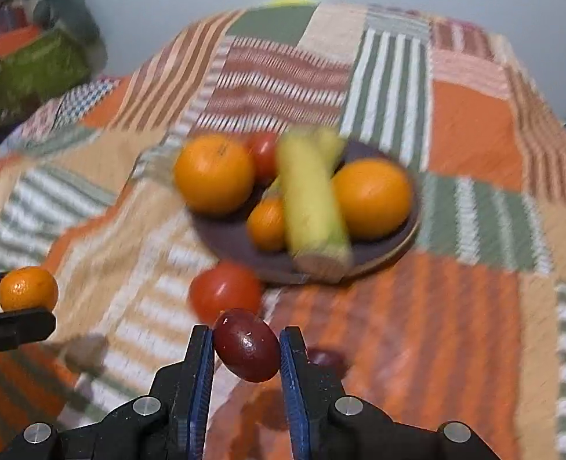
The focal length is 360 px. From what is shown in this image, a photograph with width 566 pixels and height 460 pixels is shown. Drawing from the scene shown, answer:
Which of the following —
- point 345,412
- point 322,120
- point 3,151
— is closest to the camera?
point 345,412

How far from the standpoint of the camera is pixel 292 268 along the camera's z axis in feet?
0.791

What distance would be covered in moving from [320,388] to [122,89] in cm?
53.2

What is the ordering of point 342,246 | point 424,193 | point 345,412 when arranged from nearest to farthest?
point 345,412 < point 342,246 < point 424,193

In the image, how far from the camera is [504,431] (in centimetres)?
15.5

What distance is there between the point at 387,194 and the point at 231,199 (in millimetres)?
118

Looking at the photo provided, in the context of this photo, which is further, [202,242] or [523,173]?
[523,173]

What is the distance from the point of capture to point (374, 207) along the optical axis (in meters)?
0.241

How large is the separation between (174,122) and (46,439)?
1.399 ft

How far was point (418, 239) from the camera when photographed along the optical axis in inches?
10.41

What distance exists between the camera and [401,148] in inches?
14.62

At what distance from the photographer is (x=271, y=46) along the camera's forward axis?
0.456 metres

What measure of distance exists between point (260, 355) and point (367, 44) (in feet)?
1.660

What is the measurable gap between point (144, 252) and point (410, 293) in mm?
196

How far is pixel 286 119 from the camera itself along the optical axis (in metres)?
0.406

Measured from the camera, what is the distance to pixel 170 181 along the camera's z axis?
1.108ft

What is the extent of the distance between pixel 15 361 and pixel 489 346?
0.329 meters

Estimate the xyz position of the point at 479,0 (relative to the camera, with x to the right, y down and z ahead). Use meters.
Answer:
(0.696, -0.786, 0.903)

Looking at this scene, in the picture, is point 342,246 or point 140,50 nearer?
point 342,246

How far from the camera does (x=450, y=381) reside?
0.181 m

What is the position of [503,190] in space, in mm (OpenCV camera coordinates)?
(215, -41, 301)

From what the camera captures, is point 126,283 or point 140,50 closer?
point 126,283

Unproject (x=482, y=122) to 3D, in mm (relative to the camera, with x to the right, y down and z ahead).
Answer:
(243, -131, 371)
